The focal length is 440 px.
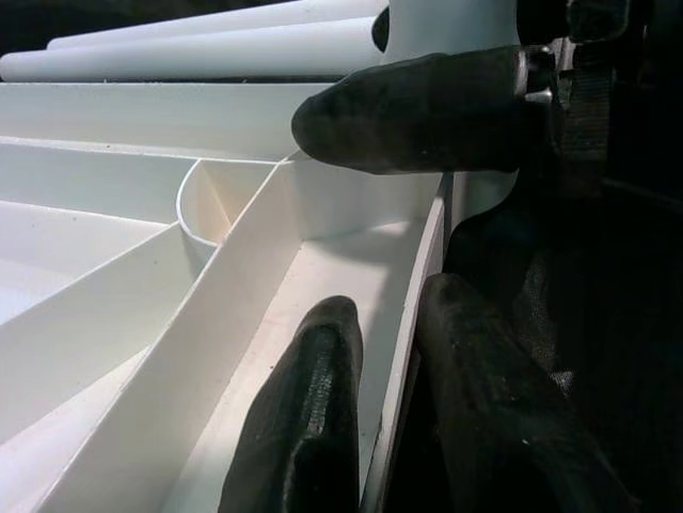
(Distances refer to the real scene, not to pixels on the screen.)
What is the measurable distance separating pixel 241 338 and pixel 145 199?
89 mm

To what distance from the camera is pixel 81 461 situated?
0.258 ft

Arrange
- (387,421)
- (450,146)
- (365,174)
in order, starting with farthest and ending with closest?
1. (365,174)
2. (450,146)
3. (387,421)

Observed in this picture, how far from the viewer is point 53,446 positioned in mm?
117

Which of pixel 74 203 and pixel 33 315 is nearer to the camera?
pixel 33 315

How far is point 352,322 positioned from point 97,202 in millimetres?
162

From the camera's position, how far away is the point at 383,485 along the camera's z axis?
7.0 centimetres

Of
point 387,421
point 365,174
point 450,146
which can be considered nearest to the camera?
point 387,421

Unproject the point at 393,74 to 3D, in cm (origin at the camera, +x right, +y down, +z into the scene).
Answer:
(1.2, -4.8, 11.4)

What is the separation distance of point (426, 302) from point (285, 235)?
0.081 metres

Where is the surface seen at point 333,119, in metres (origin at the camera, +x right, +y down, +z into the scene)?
(-0.004, -0.039, 0.123)

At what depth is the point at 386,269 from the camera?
6.00 inches

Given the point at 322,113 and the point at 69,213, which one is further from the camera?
the point at 69,213

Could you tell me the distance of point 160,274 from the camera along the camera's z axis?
0.143 m

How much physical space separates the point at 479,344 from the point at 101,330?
0.114 meters

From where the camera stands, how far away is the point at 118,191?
0.185 metres

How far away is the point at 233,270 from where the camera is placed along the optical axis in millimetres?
125

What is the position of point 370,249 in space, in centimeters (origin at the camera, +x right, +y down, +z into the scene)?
(0.9, -0.3, 16.1)

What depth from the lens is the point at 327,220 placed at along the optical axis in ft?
0.547

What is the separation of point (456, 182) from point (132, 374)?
0.336 feet

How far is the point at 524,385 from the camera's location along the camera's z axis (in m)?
0.062

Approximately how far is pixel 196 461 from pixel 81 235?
0.132 metres

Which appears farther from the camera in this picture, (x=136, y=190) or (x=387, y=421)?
(x=136, y=190)
